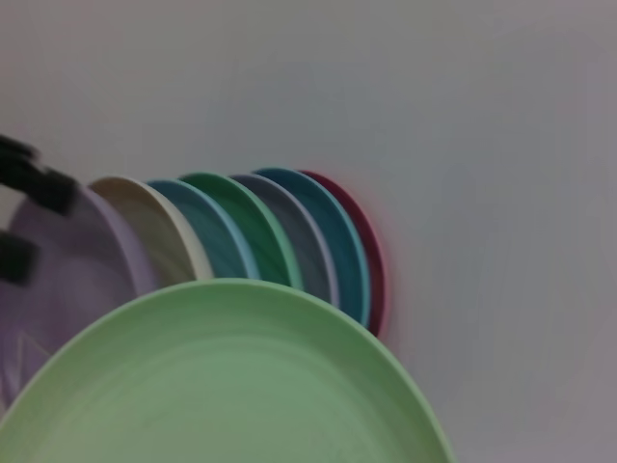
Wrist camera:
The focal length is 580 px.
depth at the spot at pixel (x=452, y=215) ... 42.3 cm
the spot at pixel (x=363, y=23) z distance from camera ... 44.3 cm
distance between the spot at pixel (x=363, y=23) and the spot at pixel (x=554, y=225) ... 20.3 cm
